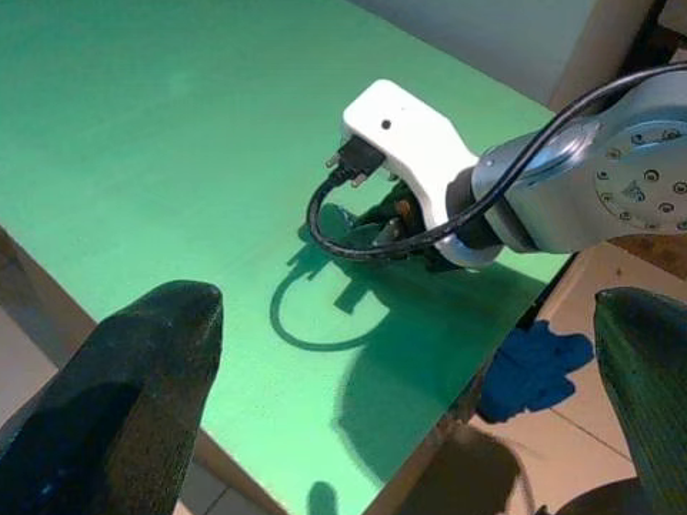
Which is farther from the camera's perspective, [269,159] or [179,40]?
[179,40]

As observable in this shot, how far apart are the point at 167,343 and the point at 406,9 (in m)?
0.639

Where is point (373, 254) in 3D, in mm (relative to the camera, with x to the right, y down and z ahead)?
(16, -1, 308)

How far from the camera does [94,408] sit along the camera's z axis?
0.207 ft

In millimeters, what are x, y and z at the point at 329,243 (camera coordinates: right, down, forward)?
(-7, -7, 318)

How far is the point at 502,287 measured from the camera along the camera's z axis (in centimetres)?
40.5

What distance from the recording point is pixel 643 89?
8.88 inches

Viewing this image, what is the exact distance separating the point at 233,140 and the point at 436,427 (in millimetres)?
269

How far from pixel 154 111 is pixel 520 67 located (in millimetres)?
375

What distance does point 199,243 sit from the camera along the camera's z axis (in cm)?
39.0

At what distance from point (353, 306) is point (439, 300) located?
6.0 centimetres

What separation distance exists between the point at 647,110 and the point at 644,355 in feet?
0.547

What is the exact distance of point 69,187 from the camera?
1.332 ft

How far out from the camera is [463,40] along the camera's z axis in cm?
62.6

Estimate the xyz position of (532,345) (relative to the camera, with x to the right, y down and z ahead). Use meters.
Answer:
(0.295, 0.140, 0.892)

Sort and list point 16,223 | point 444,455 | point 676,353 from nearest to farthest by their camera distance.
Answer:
point 676,353 → point 16,223 → point 444,455

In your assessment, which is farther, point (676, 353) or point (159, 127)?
point (159, 127)

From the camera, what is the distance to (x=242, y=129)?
47.5cm

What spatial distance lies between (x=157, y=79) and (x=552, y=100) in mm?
399

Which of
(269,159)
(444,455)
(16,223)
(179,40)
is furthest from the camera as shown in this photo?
(444,455)

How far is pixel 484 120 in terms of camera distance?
21.48 inches

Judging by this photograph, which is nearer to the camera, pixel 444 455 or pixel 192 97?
pixel 192 97

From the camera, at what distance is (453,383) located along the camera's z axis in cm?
35.1
